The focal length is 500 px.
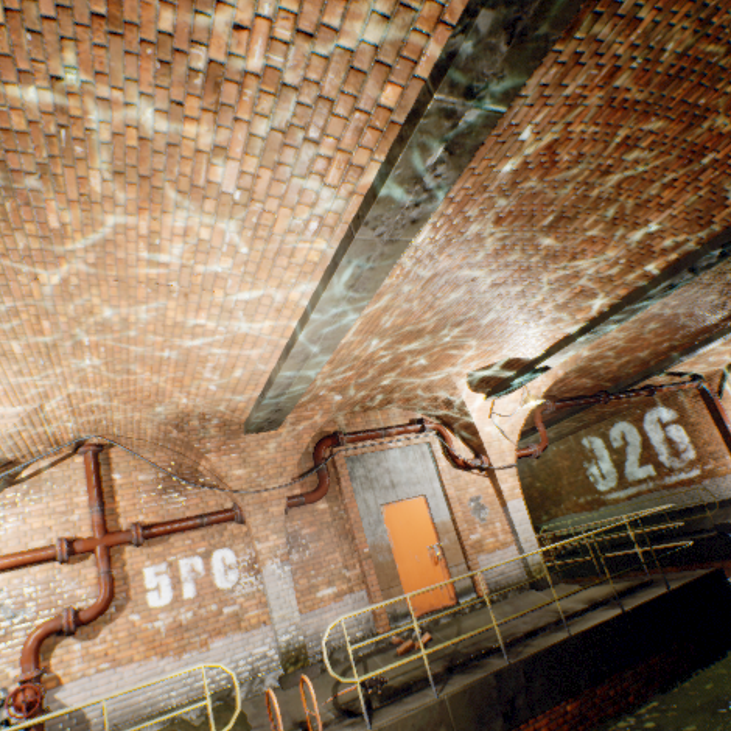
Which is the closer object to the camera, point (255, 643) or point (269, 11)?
point (269, 11)

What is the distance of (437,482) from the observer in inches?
399

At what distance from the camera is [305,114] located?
3.30 meters

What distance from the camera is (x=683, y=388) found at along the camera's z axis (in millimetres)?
14992

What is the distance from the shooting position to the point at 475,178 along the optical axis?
4.25 meters

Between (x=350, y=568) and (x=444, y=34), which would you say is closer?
(x=444, y=34)

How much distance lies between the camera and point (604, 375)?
12.6m

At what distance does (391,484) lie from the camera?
9.68 meters

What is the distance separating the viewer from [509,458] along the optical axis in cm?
1087

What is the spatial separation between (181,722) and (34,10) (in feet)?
25.4

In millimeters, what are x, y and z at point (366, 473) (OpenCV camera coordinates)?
(13, 2155, 9589)

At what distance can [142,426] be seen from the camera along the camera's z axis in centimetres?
745

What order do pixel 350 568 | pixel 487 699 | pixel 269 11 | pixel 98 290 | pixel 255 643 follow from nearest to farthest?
pixel 269 11
pixel 98 290
pixel 487 699
pixel 255 643
pixel 350 568

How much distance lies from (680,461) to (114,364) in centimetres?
1759

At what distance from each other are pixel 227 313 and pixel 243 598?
510 cm

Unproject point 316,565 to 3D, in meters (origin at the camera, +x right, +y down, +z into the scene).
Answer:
(-0.87, 3.55, 8.49)

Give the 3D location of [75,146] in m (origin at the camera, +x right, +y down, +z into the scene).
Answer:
(-1.83, -1.36, 3.26)

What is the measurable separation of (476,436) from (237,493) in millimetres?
5204

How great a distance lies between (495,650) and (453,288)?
5686 millimetres

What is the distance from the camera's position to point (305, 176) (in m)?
3.72

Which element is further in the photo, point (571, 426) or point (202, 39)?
point (571, 426)

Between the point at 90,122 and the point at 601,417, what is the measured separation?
62.9ft

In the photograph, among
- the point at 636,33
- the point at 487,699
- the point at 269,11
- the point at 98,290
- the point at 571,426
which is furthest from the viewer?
the point at 571,426
